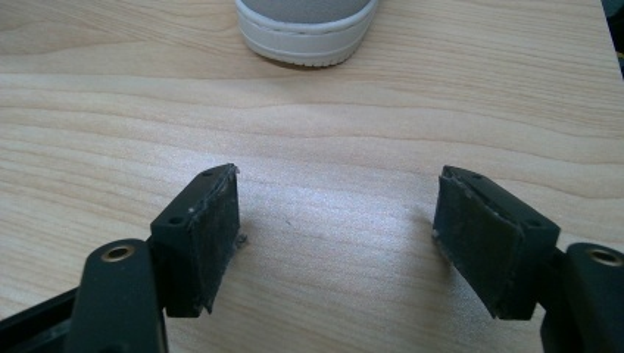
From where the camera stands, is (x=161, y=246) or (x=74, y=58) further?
(x=74, y=58)

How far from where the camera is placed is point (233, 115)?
0.13 metres

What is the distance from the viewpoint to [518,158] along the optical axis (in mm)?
120

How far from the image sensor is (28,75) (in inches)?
5.45

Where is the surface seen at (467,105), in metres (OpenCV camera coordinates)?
(0.065, -0.029, 0.132)

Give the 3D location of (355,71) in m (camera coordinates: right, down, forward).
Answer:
(0.019, -0.046, 0.141)

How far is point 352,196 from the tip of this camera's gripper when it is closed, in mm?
6

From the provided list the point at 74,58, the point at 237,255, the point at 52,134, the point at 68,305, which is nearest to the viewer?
the point at 68,305

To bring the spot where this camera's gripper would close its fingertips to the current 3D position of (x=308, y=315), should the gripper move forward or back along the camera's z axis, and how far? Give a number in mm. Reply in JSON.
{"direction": "back", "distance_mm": 19}

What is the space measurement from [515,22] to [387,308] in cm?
15.4

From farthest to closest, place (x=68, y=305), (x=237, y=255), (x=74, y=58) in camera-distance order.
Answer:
(x=74, y=58)
(x=237, y=255)
(x=68, y=305)

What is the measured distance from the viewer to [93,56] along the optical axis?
14.4cm

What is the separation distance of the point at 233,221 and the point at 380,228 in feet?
0.16

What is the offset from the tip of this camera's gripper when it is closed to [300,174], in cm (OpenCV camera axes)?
(-1.3, -0.7, 0.4)

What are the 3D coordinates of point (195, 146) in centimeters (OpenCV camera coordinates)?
(-4.4, -1.1, 12.1)

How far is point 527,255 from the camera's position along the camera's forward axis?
61mm

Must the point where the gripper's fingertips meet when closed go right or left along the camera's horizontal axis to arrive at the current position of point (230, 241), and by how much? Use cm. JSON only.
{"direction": "left", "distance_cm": 3.0}

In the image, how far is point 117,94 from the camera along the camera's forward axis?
0.13 meters

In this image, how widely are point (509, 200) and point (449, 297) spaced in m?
0.04

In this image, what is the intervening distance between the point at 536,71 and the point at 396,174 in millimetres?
87

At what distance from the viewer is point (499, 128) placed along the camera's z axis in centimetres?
12.6

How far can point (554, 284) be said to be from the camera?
0.194 feet

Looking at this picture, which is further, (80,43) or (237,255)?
(80,43)

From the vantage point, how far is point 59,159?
118mm

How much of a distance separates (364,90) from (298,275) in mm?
81

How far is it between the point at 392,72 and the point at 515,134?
0.06 m

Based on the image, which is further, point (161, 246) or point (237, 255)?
point (237, 255)
